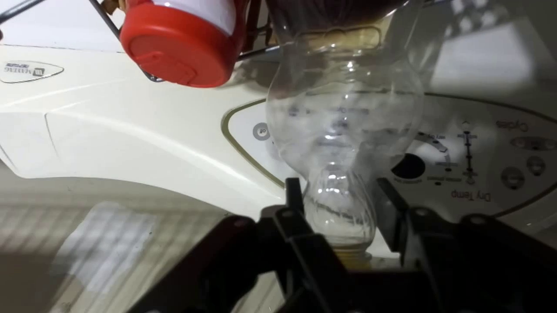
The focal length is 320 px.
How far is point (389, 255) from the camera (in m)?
0.31
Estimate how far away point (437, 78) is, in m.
0.33
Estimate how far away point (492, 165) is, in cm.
31.5
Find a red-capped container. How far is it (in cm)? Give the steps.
Pixel: (182, 35)
Opposite edges: (122, 43), (243, 43)
Size in the image = 243 - 122 = 121 px
Real size ≈ 6.7 cm
Distance = focal length * real size / size in the image = 320 * 6.7 / 121 = 17.7 cm
